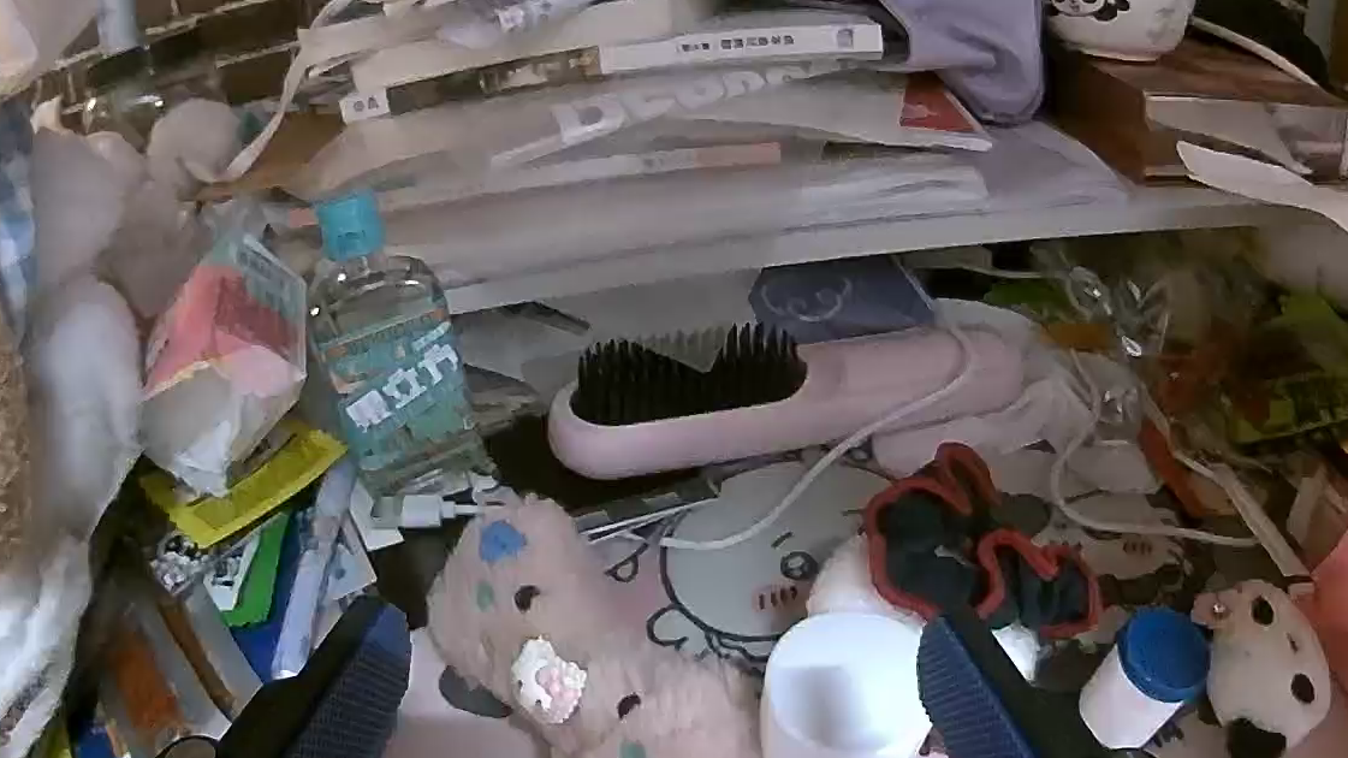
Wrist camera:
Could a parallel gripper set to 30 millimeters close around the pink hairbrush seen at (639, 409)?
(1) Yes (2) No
2
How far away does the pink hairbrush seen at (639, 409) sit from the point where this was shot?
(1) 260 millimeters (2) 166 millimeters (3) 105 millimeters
1
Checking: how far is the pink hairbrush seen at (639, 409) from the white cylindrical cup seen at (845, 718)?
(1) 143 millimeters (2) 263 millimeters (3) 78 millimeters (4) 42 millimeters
1
